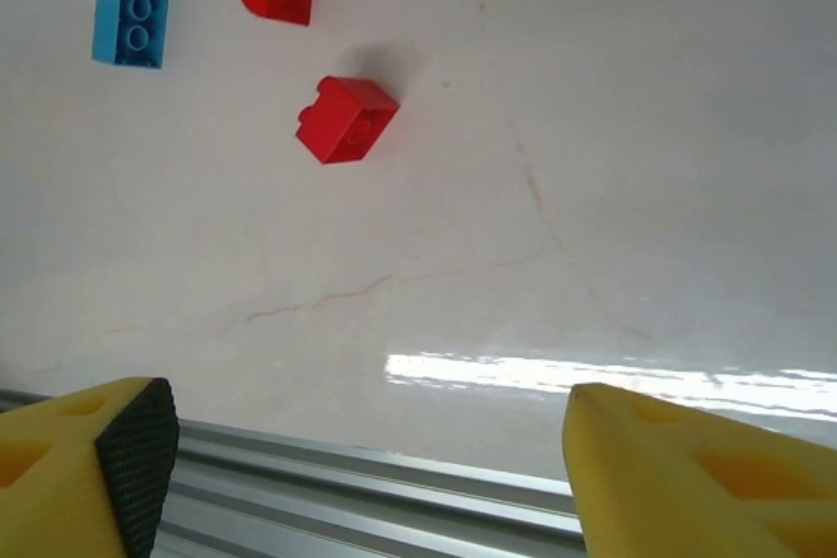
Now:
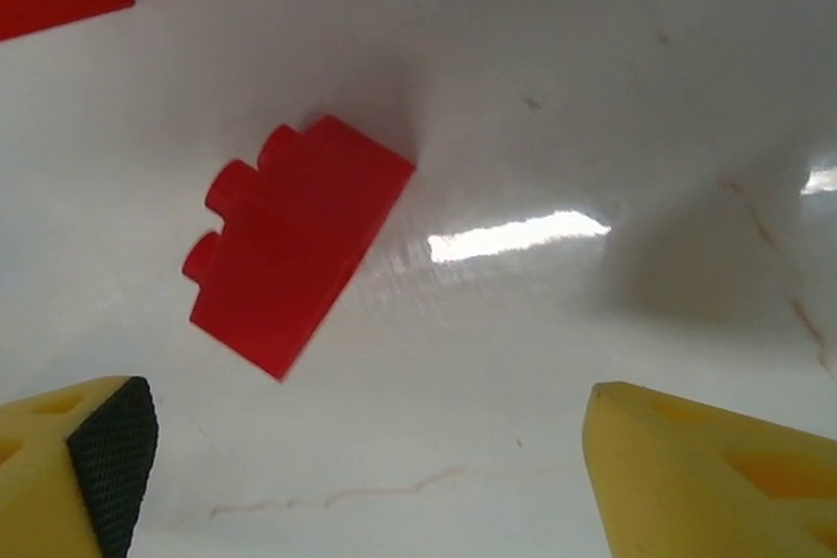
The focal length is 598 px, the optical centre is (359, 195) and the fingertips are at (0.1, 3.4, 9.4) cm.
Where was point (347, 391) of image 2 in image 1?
[346, 224]
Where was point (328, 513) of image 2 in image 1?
[315, 313]
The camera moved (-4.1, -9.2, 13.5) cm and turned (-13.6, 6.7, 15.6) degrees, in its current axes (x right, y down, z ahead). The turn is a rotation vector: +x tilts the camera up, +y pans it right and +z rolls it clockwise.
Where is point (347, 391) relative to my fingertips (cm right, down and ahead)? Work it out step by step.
In image 1: (346, 224)
Lens distortion: small
With the camera's turn undone = (346, 224) rotated by (13.6, -6.7, -15.6) degrees = (264, 94)
Disparity in y = 94 - 391 = -297 px
Pixels from centre = 94 - 195 = -101 px
Depth = (focal length * move down - pixels from centre * move ahead) / disparity = (598 * (-9.2) - (-101) * 13.5) / (-297) = (-5501.6 - (-1363.5)) / (-297) = -4138.1 / (-297) = 13.9 cm
Right of the camera = (x - centre x) * depth / focal length = (347 - 359) * 13.9 / 598 = -0.3 cm
Down from the camera = (y - centre y) * depth / focal length = (391 - 195) * 13.9 / 598 = 4.6 cm
From the fingertips = (right, down, depth) - fingertips = (-0.3, 4.6, 13.9) - (0.1, 3.4, 9.4) = (-0.4, 1.2, 4.5) cm
Would the fingertips close on that exact spot? no
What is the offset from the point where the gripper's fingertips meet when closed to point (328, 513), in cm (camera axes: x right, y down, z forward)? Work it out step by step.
In image 1: (315, 313)
Lens distortion: small
With the camera's turn undone = (315, 313) rotated by (13.6, -6.7, -15.6) degrees = (260, 189)
Disparity in y = 189 - 513 = -324 px
Pixels from centre = 189 - 195 = -6 px
Depth = (focal length * move down - pixels from centre * move ahead) / disparity = (598 * (-9.2) - (-6) * 13.5) / (-324) = (-5501.6 - (-81)) / (-324) = -5420.6 / (-324) = 16.7 cm
Right of the camera = (x - centre x) * depth / focal length = (328 - 359) * 16.7 / 598 = -0.9 cm
Down from the camera = (y - centre y) * depth / focal length = (513 - 195) * 16.7 / 598 = 8.9 cm
From the fingertips = (right, down, depth) - fingertips = (-0.9, 8.9, 16.7) - (0.1, 3.4, 9.4) = (-1.0, 5.5, 7.3) cm
Would the fingertips close on that exact spot? no
